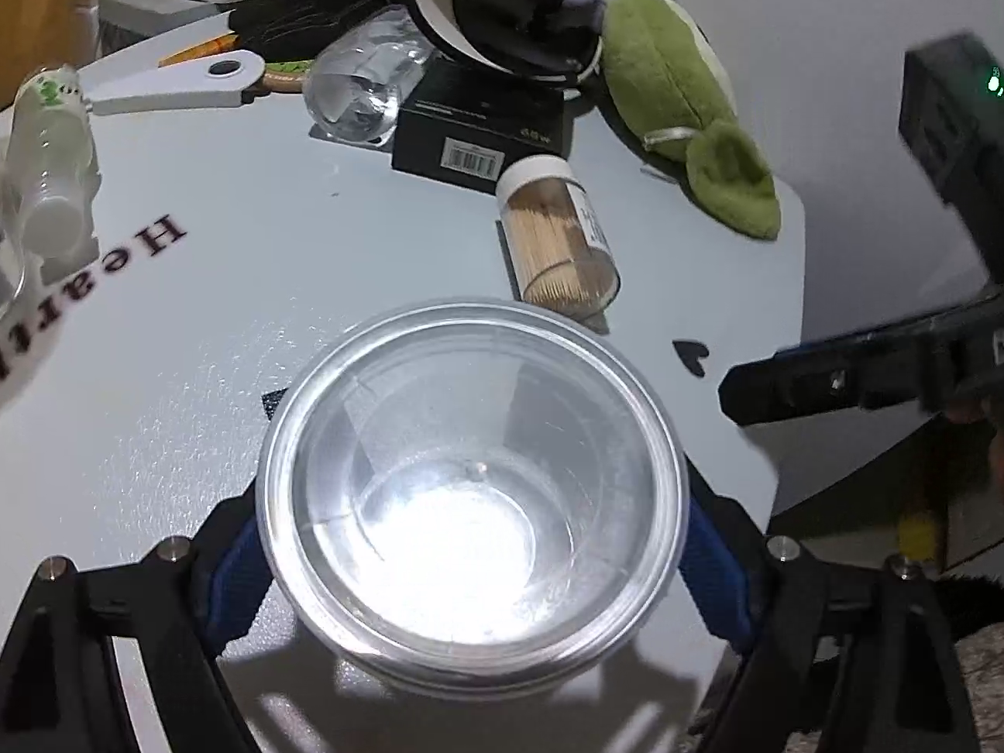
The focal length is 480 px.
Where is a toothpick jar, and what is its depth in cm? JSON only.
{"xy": [559, 242], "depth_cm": 21.8}
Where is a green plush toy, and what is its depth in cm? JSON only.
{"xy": [687, 102], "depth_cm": 31.6}
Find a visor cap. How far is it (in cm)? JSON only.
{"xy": [493, 1], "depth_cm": 40.4}
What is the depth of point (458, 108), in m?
0.272
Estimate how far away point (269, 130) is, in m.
0.299
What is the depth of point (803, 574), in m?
0.061
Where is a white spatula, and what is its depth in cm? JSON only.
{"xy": [176, 83], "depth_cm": 29.4}
